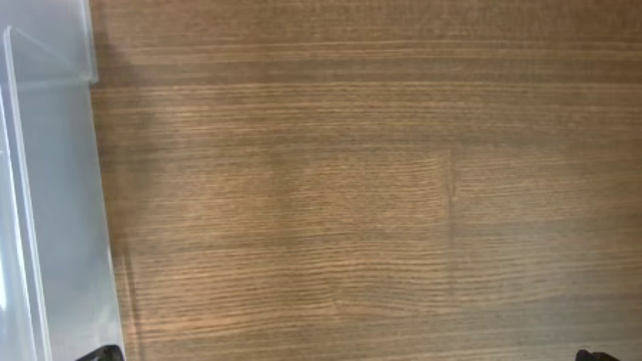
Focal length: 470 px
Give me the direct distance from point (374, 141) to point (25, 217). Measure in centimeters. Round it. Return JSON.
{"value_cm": 19}
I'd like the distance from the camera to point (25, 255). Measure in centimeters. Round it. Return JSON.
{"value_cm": 15}
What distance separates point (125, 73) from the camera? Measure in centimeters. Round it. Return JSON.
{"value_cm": 29}
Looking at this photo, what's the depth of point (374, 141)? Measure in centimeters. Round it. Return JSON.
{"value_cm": 29}
